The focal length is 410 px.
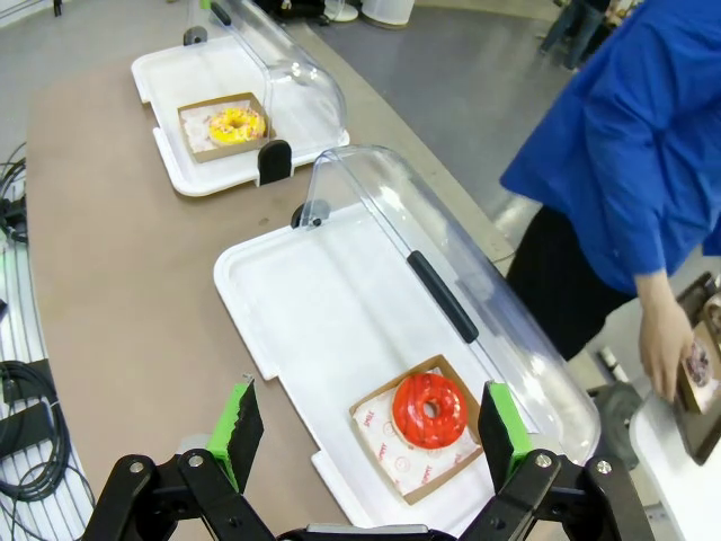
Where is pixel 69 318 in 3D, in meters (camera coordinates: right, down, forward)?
(-0.384, 0.052, 0.440)

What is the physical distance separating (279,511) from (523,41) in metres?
4.409

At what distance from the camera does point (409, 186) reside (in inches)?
16.95

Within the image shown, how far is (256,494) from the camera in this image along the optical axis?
398mm

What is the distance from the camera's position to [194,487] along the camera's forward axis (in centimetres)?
7.8

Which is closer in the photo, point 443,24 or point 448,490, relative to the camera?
point 448,490

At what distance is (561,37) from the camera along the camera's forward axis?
3.254 m

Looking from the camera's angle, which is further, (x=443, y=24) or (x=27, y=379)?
(x=443, y=24)

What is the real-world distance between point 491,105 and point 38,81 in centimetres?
305.0

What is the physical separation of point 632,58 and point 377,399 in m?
0.545

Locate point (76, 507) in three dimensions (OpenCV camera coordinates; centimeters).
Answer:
(-42.4, 34.0, 43.1)

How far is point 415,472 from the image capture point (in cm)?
44.0

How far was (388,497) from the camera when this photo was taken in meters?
0.420

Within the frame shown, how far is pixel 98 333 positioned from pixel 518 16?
5184 mm

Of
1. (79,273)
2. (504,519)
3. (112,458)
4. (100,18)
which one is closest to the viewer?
(504,519)

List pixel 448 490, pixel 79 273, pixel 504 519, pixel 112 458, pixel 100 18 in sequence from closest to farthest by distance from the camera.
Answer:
pixel 504 519 < pixel 112 458 < pixel 448 490 < pixel 79 273 < pixel 100 18

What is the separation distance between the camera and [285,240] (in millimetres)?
544

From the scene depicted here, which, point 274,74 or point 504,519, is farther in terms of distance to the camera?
point 274,74

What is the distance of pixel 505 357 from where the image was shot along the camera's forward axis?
33.2 cm

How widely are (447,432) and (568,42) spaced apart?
14.865ft

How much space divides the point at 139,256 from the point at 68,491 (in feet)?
1.253

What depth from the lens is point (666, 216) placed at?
0.446 metres

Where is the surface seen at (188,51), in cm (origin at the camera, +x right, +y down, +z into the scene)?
(-37.7, -49.9, 74.1)
